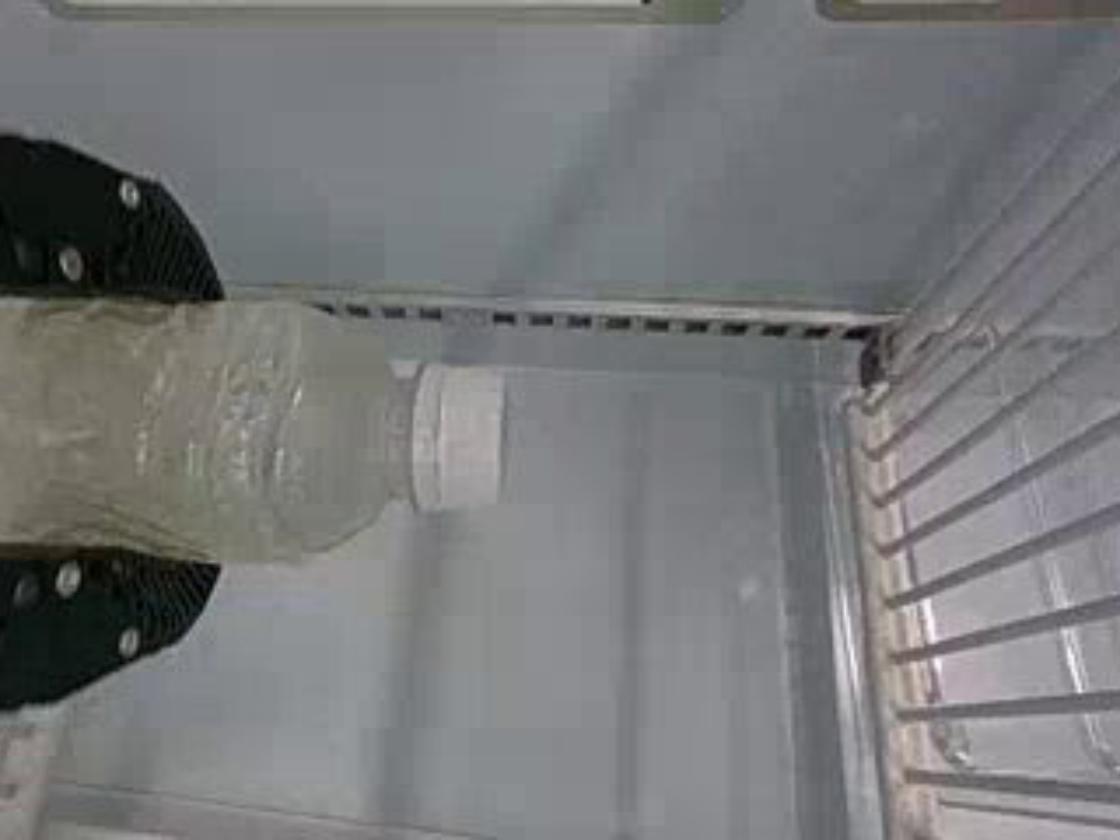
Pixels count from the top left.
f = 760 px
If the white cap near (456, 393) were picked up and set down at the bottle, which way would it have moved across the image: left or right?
left

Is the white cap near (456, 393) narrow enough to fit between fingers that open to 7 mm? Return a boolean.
false

